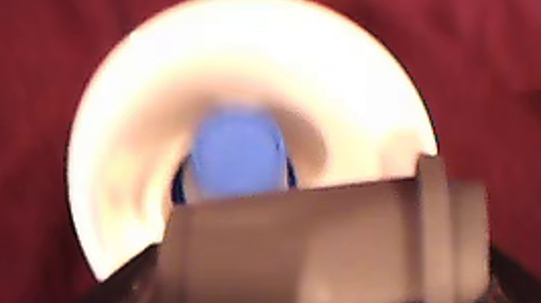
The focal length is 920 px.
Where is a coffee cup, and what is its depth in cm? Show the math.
Pixel: (129, 102)
Endpoints: (68, 165), (392, 57)
Apparent span = sqrt((392 - 68)^2 + (165 - 57)^2) = 342 px
Physical span: about 7.9 cm
Depth = focal length * physical span / apparent span = 920 * 7.9 / 342 = 21.3 cm
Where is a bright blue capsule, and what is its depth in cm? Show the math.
Pixel: (232, 151)
Endpoints: (190, 156), (283, 144)
Apparent span = sqrt((283 - 190)^2 + (156 - 144)^2) = 94 px
Physical span: about 2.4 cm
Depth = focal length * physical span / apparent span = 920 * 2.4 / 94 = 23.5 cm
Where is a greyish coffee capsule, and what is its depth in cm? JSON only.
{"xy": [310, 281], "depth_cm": 11.5}
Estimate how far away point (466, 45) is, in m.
0.30
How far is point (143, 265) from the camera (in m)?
0.12
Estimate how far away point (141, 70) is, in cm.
21.1
